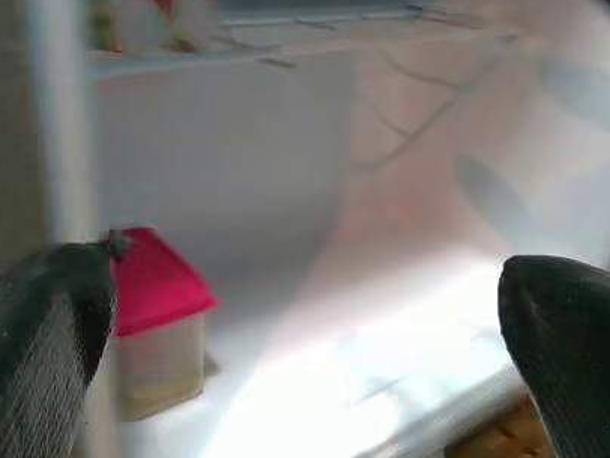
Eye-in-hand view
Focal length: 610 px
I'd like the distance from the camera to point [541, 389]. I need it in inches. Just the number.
3.6
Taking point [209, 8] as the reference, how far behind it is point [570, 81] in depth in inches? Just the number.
5.6
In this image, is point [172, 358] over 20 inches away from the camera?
No.
